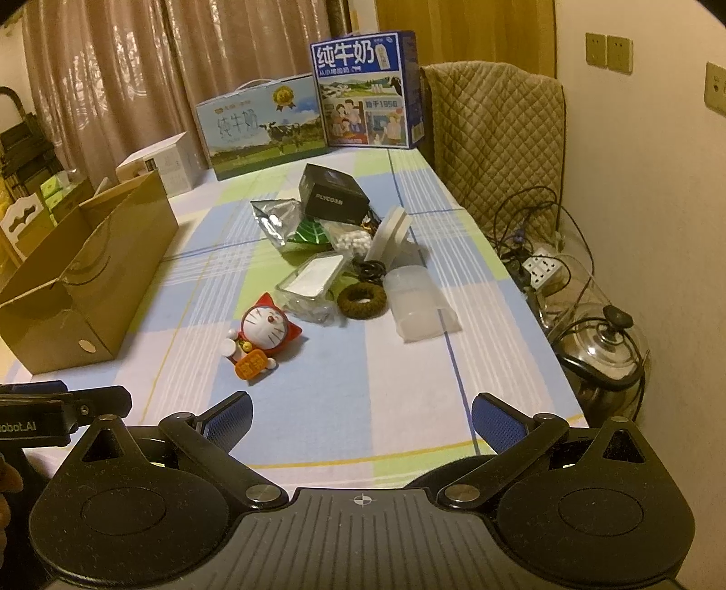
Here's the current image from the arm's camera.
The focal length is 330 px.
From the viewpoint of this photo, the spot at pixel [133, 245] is 0.41 metres away.
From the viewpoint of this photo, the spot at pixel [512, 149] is 0.78 metres away.
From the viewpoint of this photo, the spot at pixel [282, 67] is 1.27 metres away.
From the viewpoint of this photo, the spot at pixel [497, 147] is 0.77 metres away.
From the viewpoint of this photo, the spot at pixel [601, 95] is 0.54 metres away.
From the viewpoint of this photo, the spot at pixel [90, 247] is 0.31 metres away.
